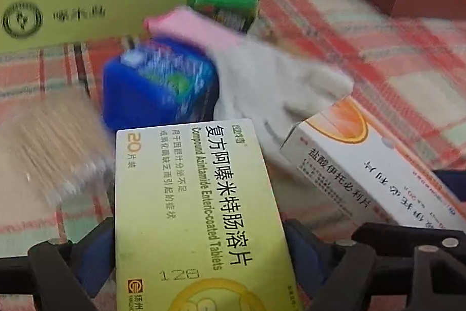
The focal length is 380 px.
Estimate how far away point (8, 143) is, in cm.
23.0
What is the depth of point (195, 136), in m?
0.171
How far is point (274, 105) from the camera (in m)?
0.269
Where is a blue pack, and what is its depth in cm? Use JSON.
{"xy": [161, 89], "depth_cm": 20.8}
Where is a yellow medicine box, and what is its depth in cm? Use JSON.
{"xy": [202, 226], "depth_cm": 14.2}
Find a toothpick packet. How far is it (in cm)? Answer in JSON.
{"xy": [59, 145], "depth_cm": 23.4}
